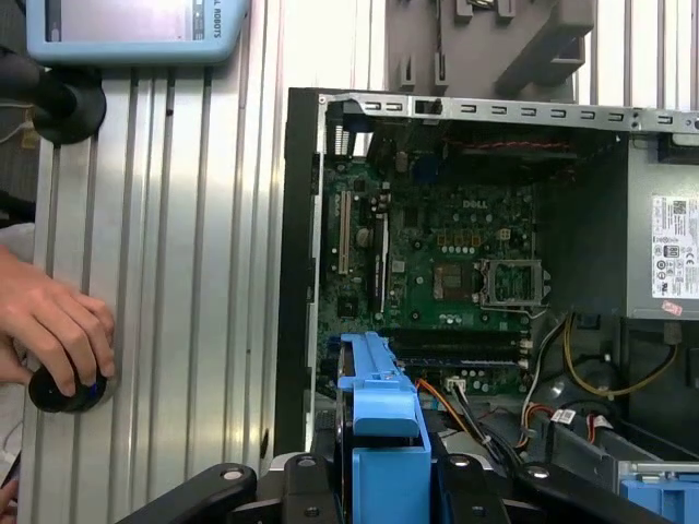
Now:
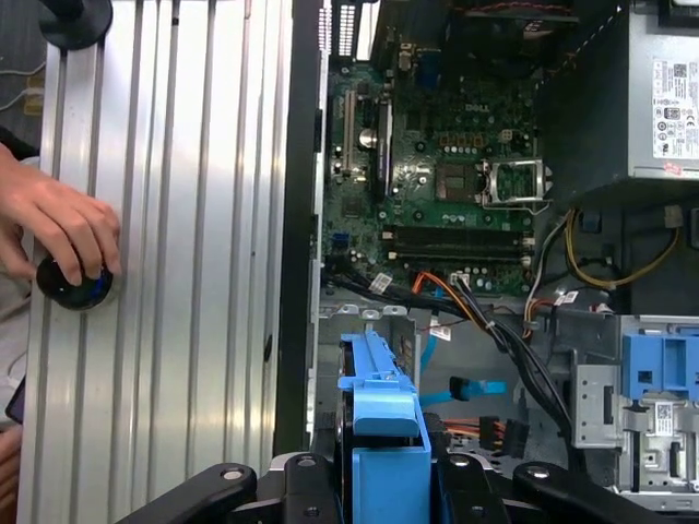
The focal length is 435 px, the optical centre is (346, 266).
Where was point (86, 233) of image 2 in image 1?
[83, 343]
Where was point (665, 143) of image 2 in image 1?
[664, 282]
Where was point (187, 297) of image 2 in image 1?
[182, 395]
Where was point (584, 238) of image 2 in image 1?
[582, 334]
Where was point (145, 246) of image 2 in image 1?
[140, 343]
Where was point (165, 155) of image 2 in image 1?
[159, 251]
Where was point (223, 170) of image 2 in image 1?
[218, 268]
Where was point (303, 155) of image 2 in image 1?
[295, 309]
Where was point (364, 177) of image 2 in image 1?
[360, 277]
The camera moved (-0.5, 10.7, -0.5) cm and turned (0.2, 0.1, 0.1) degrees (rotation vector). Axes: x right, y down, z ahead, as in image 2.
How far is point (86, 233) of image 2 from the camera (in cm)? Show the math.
In image 1: (83, 343)
Lens distortion: small
Without the rotation = (83, 343) rotated by (-0.2, -0.1, -0.1) degrees = (82, 345)
Parallax in y = 345 - 233 = 112 px
Pixels from centre = 345 - 266 = 79 px
Depth = (focal length · move down - pixels from centre · move ahead) / parallax = (435 · 10.7 - 79 · (-0.5)) / 112 = (4654.5 - (-39.5)) / 112 = 4694 / 112 = 41.9 cm
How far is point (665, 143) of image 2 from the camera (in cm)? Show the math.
In image 1: (664, 282)
Lens distortion: small
Without the rotation = (664, 282) rotated by (-0.2, -0.1, -0.1) degrees = (663, 283)
Parallax in y = 283 - 143 = 140 px
Pixels from centre = 283 - 266 = 17 px
Depth = (focal length · move down - pixels from centre · move ahead) / parallax = (435 · 10.7 - 17 · (-0.5)) / 140 = (4654.5 - (-8.5)) / 140 = 4663 / 140 = 33.3 cm
